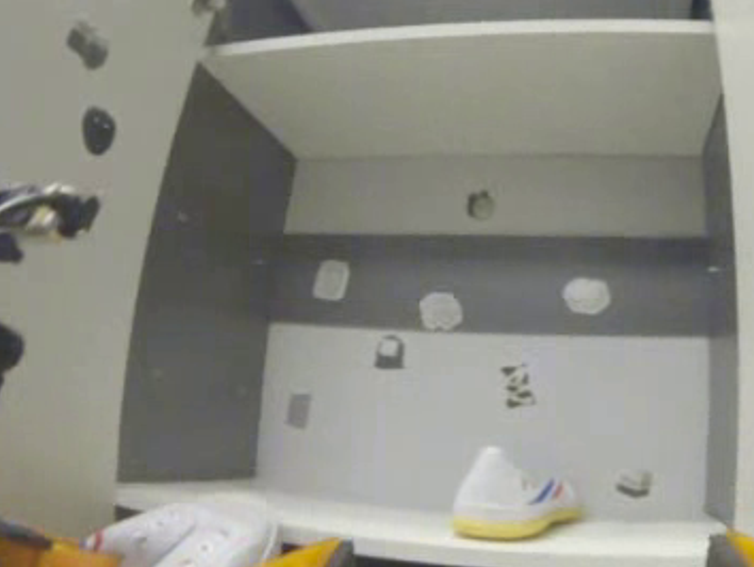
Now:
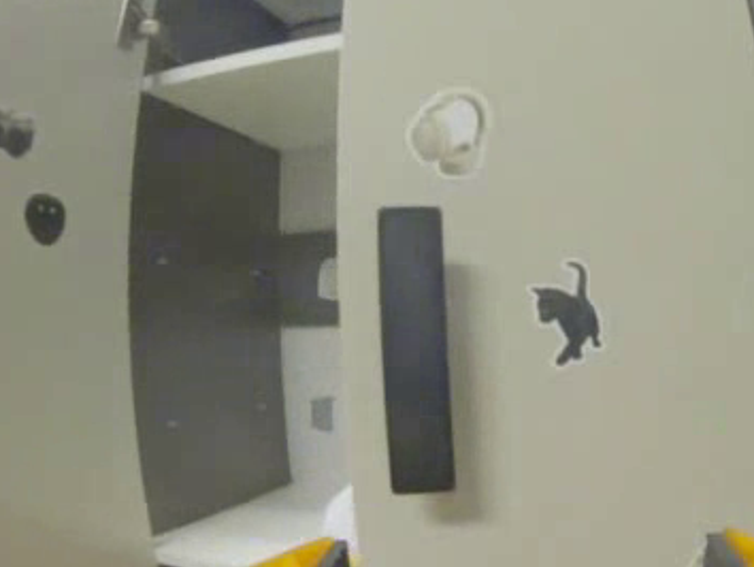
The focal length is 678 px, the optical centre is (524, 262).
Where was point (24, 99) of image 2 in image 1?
[105, 25]
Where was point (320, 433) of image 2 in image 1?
[293, 429]
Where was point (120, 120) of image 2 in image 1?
[176, 79]
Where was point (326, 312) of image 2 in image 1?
[320, 311]
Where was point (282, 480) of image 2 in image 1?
[248, 471]
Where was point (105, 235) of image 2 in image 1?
[141, 172]
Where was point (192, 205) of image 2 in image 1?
[214, 182]
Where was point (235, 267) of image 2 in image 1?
[238, 256]
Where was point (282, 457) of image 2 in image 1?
[251, 448]
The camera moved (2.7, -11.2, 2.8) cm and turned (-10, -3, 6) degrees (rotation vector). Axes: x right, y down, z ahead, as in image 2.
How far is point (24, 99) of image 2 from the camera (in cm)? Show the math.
In image 1: (105, 25)
Lens distortion: too large to triangulate
Depth by eye: about 36.5 cm
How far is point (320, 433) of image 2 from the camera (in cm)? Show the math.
In image 1: (293, 429)
Lens distortion: too large to triangulate
Depth by eye: about 73.1 cm
